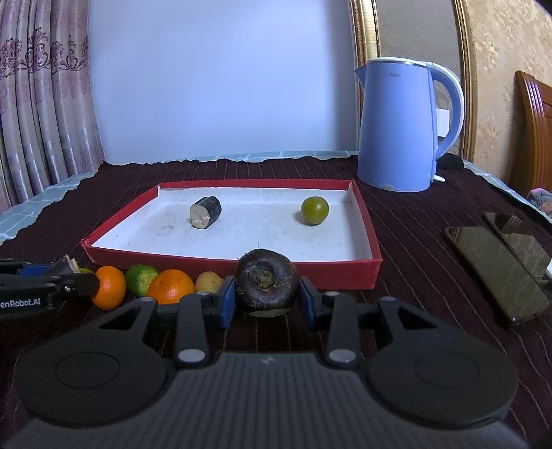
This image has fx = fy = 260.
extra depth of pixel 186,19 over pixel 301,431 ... 70.6 centimetres.
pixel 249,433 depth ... 3.4 centimetres.
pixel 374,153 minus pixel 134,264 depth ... 17.5 centimetres.
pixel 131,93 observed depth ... 93.1 centimetres.
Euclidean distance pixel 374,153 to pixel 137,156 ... 105.5 centimetres.
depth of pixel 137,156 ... 107.5 centimetres.
